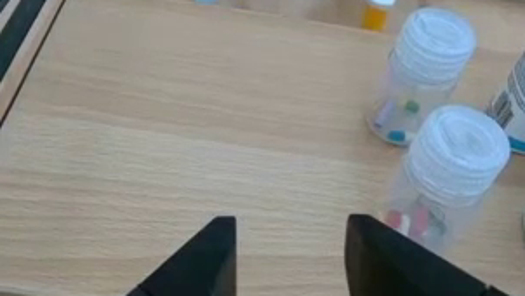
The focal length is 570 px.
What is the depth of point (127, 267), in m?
0.216
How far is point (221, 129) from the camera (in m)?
0.269
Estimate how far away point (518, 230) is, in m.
0.251
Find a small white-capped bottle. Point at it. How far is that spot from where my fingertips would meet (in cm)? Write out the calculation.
Where the fingertips would meet: pixel (291, 235), depth ≈ 10.9 cm
Small white-capped bottle: pixel (435, 44), depth ≈ 23.9 cm
Forward = object depth − fingertip depth = 23.9 − 10.9 = 13.0 cm
Right of the fingertips ≈ 7.4 cm
Down from the fingertips ≈ -5.9 cm
Total distance = √(forward² + right² + down²) = √(13.0² + 7.4² + (-5.9)²) = 16.1 cm
